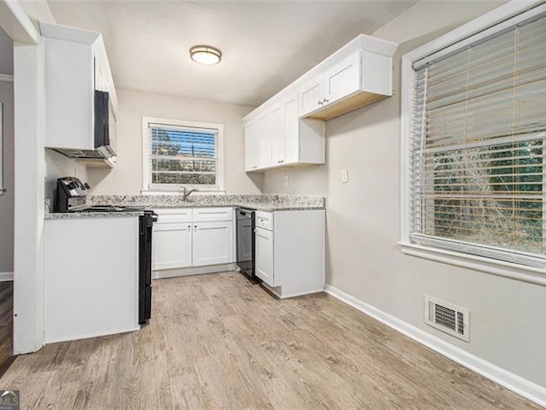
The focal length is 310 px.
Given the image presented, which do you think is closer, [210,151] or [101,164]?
[101,164]

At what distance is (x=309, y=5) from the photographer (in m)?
2.31

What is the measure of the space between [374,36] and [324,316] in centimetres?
245

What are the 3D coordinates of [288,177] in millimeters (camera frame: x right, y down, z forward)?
(211, -368, 4161)

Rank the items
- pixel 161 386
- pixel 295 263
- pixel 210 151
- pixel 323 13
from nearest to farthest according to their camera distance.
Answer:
pixel 161 386 → pixel 323 13 → pixel 295 263 → pixel 210 151

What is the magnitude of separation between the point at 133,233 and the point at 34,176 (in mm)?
724

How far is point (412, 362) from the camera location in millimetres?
1962

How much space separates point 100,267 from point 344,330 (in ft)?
6.21

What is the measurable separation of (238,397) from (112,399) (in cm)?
64

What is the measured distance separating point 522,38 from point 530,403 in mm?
1906

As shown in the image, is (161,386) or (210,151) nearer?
(161,386)

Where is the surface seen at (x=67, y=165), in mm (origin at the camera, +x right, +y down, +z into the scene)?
(-1942, -378, 2903)

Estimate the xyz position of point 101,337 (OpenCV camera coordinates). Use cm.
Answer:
(-125, 97, 225)

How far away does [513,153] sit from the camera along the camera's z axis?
1747 millimetres

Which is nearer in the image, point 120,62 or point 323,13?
point 323,13

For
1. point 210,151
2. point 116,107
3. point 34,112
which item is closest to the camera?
point 34,112

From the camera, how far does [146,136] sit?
425 centimetres

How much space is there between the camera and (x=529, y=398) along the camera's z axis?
5.33ft

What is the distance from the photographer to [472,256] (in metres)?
1.91

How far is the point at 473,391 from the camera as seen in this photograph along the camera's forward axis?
5.54 ft

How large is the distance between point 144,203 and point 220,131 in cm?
153

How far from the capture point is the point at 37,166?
2018 millimetres

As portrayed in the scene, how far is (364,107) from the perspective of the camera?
2.77 metres
